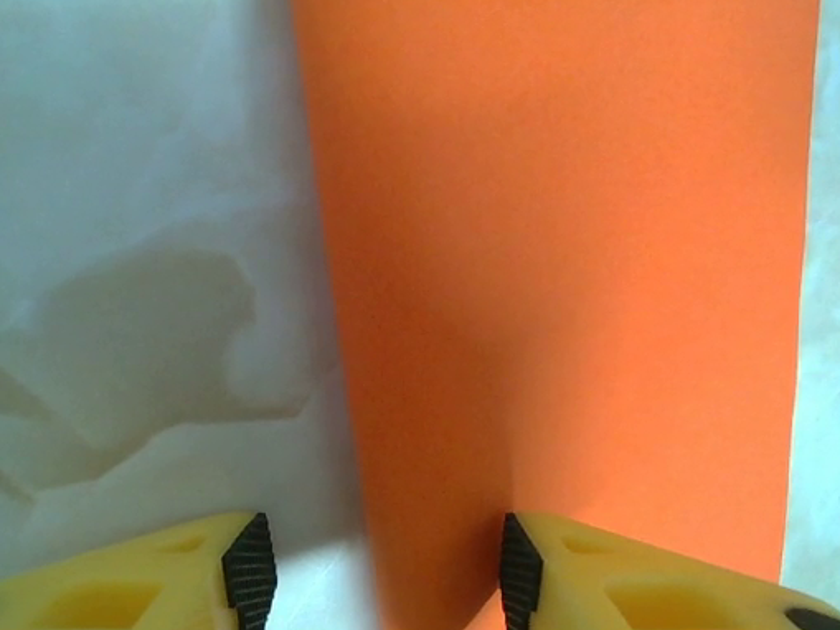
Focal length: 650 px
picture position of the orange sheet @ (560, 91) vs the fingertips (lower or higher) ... Higher.
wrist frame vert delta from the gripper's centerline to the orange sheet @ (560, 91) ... Up by 5.9cm.
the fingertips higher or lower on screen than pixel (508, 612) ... Higher.
